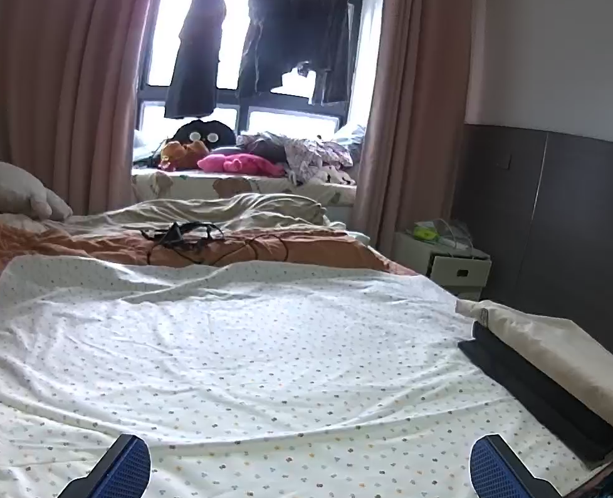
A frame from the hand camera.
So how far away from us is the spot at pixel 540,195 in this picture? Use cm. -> 167.6 cm.
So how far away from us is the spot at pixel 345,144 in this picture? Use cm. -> 243.7 cm.
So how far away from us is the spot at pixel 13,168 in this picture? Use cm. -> 104.2 cm.
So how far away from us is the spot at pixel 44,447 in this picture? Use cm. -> 35.6 cm.
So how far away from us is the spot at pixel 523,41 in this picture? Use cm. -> 173.9 cm.
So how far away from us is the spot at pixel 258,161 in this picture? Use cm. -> 205.5 cm.
